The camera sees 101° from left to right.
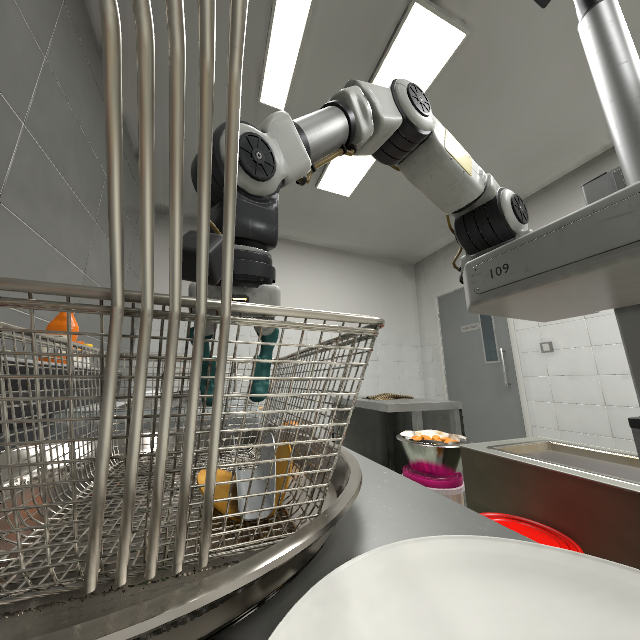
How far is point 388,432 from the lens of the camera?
1.958 meters

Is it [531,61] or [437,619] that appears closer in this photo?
[437,619]

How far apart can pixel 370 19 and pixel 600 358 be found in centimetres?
247.5

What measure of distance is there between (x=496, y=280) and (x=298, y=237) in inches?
112.18

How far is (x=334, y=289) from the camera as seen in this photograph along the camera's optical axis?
10.419 feet

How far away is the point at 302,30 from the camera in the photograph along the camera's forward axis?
1.228 m

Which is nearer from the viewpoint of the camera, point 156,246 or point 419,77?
point 419,77

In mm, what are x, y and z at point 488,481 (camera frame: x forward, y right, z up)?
(827, 530, -508)

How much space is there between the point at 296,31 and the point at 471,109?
111.5 centimetres

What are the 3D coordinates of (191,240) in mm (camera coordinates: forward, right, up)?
(147, -72, 44)

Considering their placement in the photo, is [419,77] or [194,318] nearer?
[194,318]

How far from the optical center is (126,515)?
0.114 metres

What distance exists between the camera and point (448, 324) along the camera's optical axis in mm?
3085

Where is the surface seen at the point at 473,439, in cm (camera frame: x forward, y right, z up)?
(267.0, 155.9, -121.4)

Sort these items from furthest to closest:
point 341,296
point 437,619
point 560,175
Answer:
point 341,296, point 560,175, point 437,619

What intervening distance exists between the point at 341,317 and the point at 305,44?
1797 mm

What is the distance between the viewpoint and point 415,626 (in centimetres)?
10.2

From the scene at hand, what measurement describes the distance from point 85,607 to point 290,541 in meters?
0.096

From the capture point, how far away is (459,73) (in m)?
1.432

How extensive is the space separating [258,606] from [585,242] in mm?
444

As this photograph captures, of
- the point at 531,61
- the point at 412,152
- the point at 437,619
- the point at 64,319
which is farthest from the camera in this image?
the point at 531,61

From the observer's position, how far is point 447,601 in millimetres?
113

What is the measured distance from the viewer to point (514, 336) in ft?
7.776
